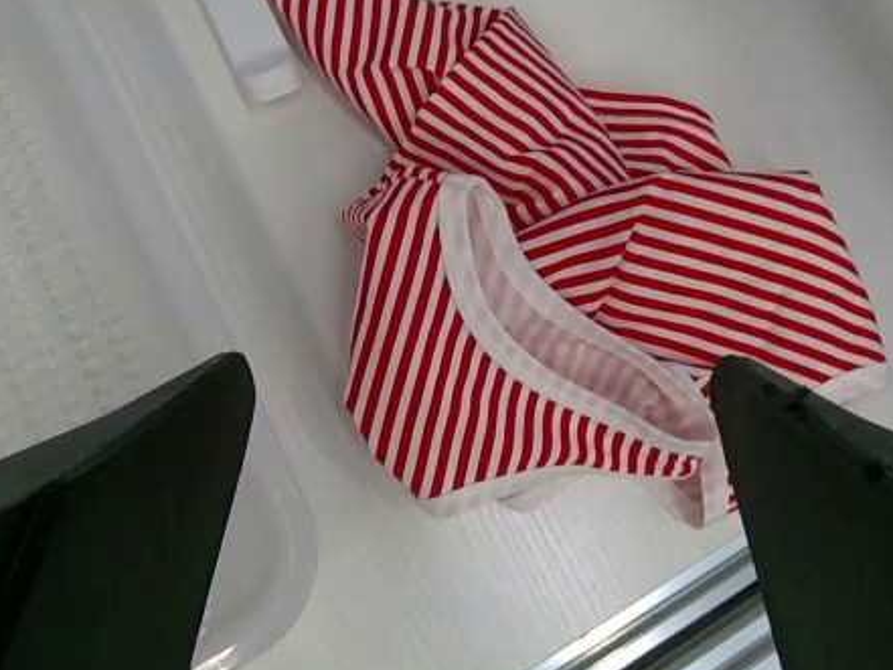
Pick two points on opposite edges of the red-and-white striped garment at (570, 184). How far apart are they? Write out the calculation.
Actual size ~ 30.7 cm
Opposite edges: (322, 72), (876, 322)
Size in the image = sqrt((876 - 322)**2 + (322 - 72)**2) = 608 px
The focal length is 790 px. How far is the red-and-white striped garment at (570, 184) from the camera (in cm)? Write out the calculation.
Distance from the camera = focal length * actual size / size in the image = 790 * 30.7 / 608 = 39.9 cm
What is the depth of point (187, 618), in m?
0.118
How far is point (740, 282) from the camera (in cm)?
37.9
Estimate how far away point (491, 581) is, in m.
0.387
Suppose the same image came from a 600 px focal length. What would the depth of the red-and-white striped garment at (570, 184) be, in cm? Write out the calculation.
Distance from the camera = focal length * actual size / size in the image = 600 * 30.7 / 608 = 30.3 cm
